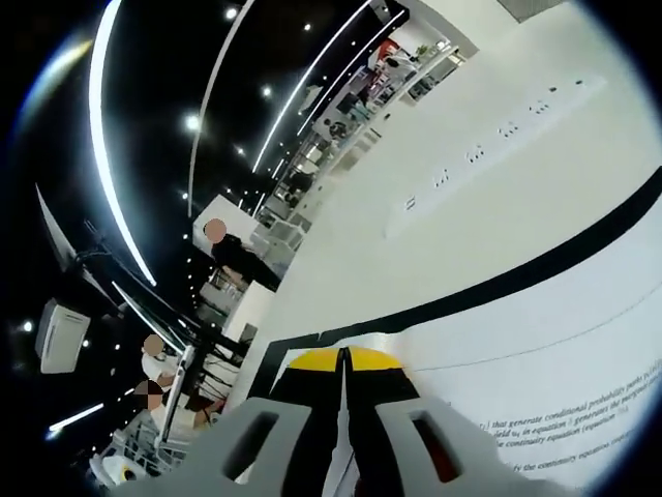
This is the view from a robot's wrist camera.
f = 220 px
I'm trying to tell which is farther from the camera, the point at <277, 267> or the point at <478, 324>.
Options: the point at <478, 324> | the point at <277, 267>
the point at <277, 267>
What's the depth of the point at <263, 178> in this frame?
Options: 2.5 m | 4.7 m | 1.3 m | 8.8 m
4.7 m
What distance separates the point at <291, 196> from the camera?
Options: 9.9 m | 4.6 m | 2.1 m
4.6 m
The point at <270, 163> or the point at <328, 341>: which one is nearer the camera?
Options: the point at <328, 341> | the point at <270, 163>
the point at <328, 341>
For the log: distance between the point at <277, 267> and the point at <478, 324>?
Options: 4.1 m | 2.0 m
4.1 m
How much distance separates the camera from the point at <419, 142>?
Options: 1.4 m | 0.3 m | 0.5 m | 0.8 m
0.3 m
